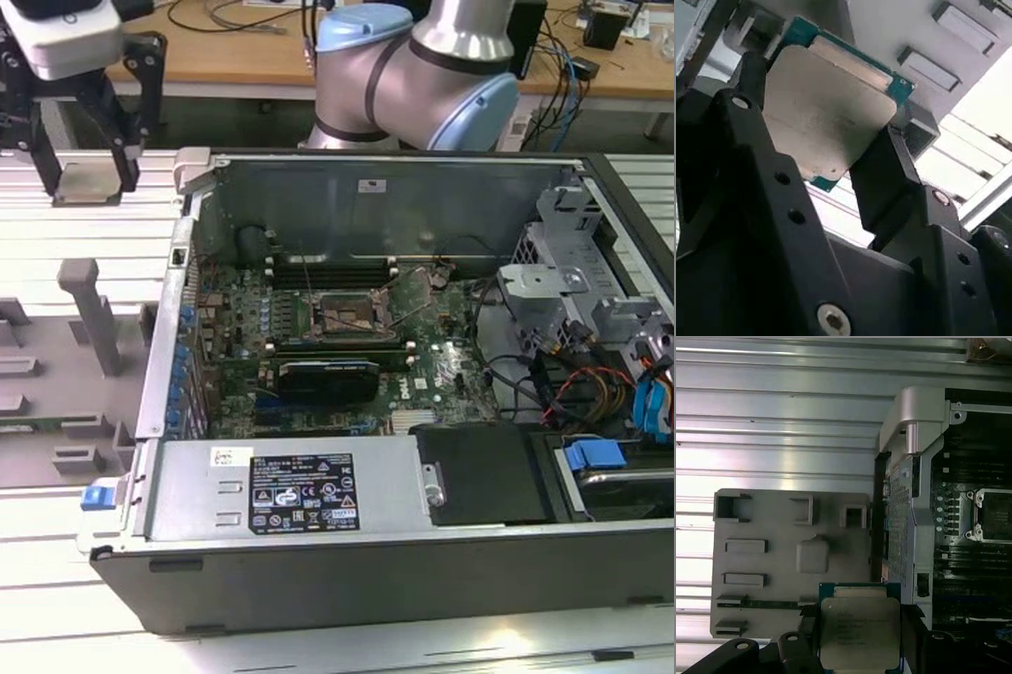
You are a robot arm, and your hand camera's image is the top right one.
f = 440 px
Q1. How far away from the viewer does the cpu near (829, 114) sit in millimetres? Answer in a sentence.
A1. In camera coordinates, the cpu near (829, 114) has a depth of 141 millimeters.

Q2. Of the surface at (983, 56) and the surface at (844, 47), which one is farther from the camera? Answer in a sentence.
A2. Measured from the camera, the farther of the surface at (844, 47) and the surface at (983, 56) is the surface at (983, 56).

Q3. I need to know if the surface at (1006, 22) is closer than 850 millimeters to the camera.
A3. yes

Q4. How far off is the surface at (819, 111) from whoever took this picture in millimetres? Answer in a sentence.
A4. The camera sees the surface at (819, 111) at a depth of 140 millimeters.

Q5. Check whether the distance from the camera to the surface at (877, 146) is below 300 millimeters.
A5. yes

